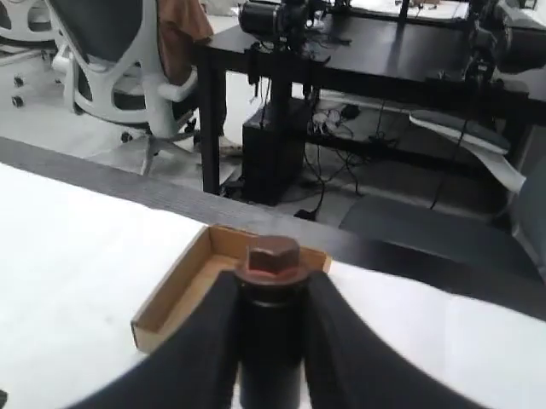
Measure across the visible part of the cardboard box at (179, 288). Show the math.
Physical span: about 16.3 cm
Edges: (134, 337), (235, 230)
Span in pixels = sqrt((235 - 134)^2 + (337 - 230)^2) = 147 px
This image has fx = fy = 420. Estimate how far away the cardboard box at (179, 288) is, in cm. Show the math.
Distance = focal length * physical span / span in pixels = 420 * 16.3 / 147 = 46.6 cm
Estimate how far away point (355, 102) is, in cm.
285.8
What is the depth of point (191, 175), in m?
2.016
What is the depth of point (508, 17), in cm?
89.2
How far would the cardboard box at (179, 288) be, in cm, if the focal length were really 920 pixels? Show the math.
Distance = focal length * physical span / span in pixels = 920 * 16.3 / 147 = 102.0 cm
